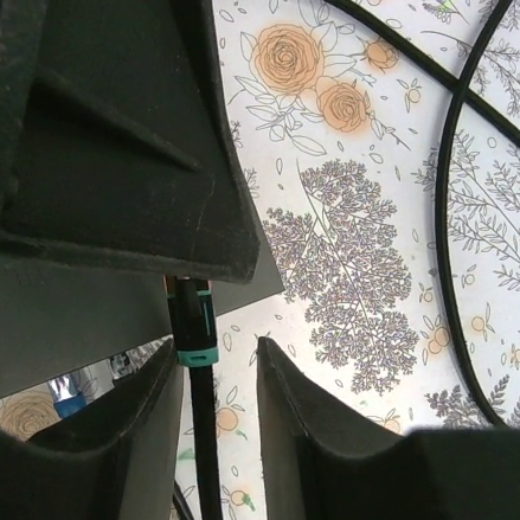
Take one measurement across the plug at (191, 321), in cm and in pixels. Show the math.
Real size ~ 1.1 cm
Opposite edges: (172, 324), (214, 318)
Apparent size = sqrt((214 - 172)**2 + (324 - 318)**2) = 42 px
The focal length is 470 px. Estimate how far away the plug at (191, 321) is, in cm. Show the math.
Depth = focal length * real size / apparent size = 470 * 1.1 / 42 = 12.3 cm
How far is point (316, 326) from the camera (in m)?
0.255
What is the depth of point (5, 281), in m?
0.207
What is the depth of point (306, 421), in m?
0.082
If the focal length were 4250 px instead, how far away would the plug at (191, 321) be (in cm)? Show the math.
Depth = focal length * real size / apparent size = 4250 * 1.1 / 42 = 111.3 cm
